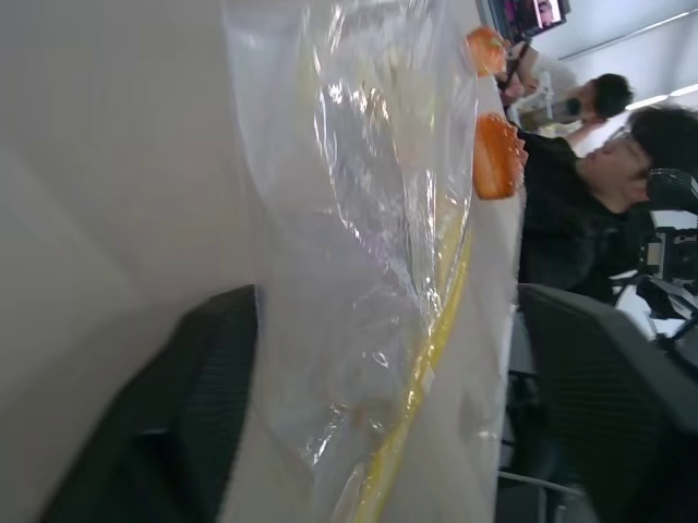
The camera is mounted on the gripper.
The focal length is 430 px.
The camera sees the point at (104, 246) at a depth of 7.7 cm.
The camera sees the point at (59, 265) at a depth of 7.1 cm.
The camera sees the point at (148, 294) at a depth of 8.2 cm.
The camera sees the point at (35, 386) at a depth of 6.5 cm.
